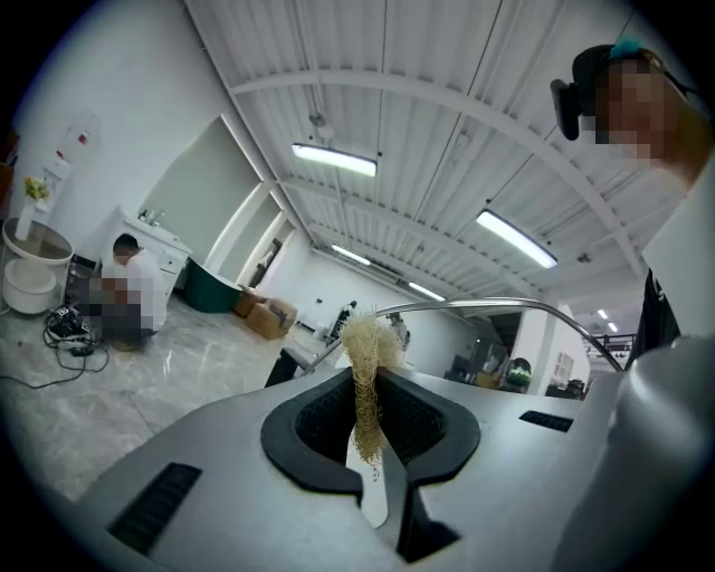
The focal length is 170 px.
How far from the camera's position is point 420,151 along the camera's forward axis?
58.42 inches

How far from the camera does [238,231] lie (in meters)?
2.705

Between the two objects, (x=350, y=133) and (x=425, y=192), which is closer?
(x=350, y=133)

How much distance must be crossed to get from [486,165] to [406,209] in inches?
53.49

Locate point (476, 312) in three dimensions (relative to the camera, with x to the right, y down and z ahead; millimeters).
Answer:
(3251, 811, 4301)

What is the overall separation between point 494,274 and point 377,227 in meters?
2.351

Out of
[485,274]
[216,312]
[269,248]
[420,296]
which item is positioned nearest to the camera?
[216,312]

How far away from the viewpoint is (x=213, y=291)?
2.042m

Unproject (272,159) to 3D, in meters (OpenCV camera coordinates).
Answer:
(-1.590, -2.191, 2.362)

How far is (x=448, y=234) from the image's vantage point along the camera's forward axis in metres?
2.515

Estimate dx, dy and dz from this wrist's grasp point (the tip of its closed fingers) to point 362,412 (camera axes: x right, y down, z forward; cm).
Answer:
(-0.8, 3.1, -1.4)

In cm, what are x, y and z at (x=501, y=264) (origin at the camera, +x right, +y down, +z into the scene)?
(237.3, -34.1, 243.4)

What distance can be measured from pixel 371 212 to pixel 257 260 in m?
2.815

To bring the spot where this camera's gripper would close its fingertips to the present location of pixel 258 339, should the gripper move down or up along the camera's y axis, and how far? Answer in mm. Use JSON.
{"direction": "down", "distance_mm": 847}

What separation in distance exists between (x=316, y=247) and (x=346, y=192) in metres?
2.449

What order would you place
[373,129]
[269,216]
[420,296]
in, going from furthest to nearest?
1. [420,296]
2. [269,216]
3. [373,129]

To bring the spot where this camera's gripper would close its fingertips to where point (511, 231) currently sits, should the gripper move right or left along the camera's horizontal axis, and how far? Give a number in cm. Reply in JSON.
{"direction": "right", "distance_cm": 157.1}

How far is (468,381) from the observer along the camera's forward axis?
10.052ft

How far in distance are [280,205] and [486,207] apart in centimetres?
395.9

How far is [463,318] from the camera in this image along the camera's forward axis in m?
4.719

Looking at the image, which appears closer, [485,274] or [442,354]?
[485,274]

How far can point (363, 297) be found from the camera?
4771 millimetres

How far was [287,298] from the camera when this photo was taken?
465.3 centimetres

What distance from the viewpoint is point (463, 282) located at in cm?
371.0

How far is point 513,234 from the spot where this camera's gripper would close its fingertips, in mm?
2167

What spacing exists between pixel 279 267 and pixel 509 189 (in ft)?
16.677

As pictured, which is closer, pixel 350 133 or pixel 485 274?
pixel 350 133
